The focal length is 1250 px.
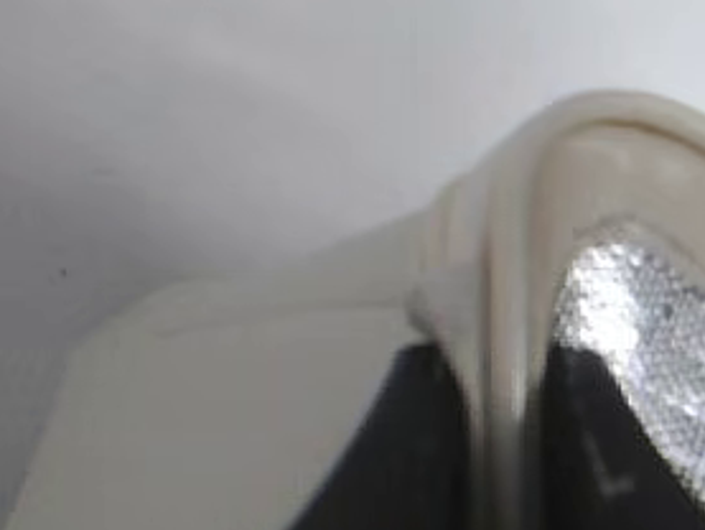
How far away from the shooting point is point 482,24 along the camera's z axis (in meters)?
0.29

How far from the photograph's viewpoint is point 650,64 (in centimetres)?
30.7

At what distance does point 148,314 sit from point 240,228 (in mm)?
26

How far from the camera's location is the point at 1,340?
24.1cm

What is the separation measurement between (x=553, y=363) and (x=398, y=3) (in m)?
0.18

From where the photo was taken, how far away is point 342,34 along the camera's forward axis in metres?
0.28

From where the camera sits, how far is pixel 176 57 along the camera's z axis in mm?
263

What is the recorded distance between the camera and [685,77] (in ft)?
1.02

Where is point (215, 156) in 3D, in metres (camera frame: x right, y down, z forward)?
(-0.028, -0.022, 0.262)

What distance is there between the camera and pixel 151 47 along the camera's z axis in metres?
0.26

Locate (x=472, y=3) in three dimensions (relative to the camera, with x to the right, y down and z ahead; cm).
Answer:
(2.8, -6.2, 29.2)

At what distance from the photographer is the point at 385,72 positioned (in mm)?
280

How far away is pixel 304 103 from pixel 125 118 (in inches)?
1.50

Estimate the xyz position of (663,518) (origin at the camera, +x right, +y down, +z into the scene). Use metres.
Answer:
(0.021, 0.017, 0.087)

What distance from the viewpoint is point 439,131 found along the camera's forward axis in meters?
0.28
